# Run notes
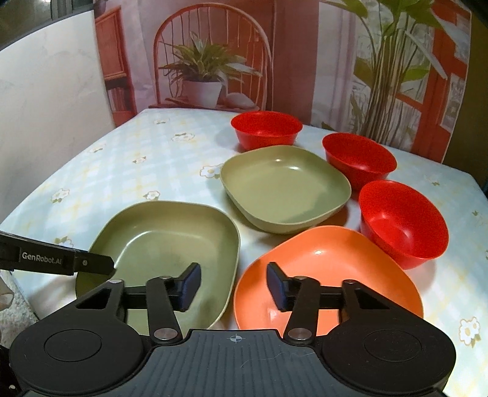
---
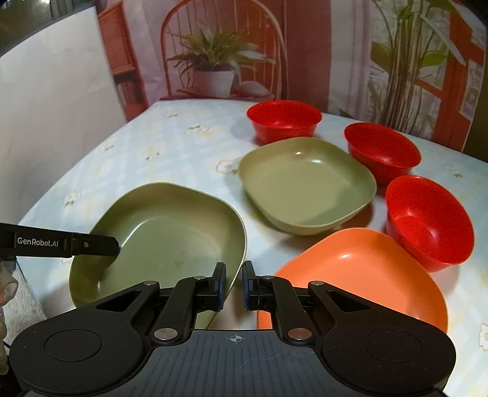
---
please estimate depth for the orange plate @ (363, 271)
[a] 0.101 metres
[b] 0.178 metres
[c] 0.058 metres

[b]

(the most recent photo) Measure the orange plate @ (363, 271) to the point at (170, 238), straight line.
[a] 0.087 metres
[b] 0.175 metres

[b]

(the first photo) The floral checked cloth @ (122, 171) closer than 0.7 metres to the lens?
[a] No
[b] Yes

[b]

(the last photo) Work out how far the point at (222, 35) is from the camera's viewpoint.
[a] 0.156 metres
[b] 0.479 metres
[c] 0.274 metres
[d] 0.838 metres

[b]

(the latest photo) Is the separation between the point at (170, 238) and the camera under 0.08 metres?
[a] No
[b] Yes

[a]

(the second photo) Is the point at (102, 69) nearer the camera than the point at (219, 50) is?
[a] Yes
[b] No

[b]

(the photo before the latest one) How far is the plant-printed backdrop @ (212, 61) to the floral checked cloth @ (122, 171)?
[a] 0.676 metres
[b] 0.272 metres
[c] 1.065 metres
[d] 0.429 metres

[d]

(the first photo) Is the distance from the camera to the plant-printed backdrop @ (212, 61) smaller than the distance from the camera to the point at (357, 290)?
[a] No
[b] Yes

[a]

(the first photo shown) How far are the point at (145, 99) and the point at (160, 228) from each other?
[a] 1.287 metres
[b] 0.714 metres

[b]

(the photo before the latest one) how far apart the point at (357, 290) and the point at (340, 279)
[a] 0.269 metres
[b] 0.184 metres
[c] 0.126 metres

[c]

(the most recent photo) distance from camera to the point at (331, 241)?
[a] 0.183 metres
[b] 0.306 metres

[a]

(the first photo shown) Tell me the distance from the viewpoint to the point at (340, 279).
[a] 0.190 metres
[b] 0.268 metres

[a]

